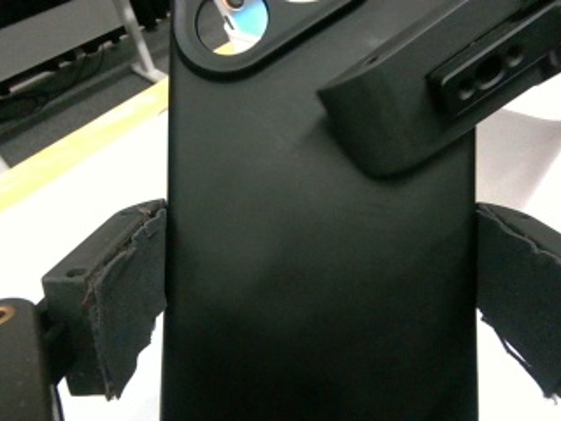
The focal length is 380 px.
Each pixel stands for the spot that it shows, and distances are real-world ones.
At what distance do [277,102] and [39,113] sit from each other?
1.989m

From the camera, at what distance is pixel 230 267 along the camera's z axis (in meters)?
0.090

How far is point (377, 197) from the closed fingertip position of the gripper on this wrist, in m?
0.032

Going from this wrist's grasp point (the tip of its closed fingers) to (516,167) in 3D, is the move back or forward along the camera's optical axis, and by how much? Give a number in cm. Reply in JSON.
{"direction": "forward", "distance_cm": 12.0}

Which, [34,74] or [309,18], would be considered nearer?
[309,18]

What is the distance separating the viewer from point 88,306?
0.206 ft

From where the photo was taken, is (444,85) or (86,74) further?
(86,74)

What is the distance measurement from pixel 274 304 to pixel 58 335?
0.146 ft

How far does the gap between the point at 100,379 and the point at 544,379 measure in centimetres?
8.0

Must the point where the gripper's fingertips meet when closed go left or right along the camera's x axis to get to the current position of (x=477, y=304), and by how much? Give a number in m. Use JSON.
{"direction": "right", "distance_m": 0.035}

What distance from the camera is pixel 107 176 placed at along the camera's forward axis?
14.36 inches

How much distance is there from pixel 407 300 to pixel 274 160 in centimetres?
4.4

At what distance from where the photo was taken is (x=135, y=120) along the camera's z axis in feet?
1.499

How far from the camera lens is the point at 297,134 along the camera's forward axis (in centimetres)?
8.8

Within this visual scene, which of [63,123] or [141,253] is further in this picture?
[63,123]

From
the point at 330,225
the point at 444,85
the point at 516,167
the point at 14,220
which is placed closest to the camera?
the point at 444,85

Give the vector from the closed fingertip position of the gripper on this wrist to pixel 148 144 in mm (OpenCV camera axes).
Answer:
(-145, -75, 276)

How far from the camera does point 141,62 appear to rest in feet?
5.633

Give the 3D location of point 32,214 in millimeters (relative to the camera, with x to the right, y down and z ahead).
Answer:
(-223, 4, 341)

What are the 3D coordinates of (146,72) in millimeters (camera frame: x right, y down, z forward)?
(-620, -636, 1758)

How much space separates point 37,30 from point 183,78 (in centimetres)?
168.9

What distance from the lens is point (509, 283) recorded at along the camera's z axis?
7.7 cm

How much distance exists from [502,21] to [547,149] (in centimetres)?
19.0

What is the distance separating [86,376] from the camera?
66 millimetres

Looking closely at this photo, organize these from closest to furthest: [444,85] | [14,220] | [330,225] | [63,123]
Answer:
[444,85]
[330,225]
[14,220]
[63,123]

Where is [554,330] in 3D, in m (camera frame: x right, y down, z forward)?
(0.048, 0.021, 0.066)

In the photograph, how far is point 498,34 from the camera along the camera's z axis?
6.3 cm
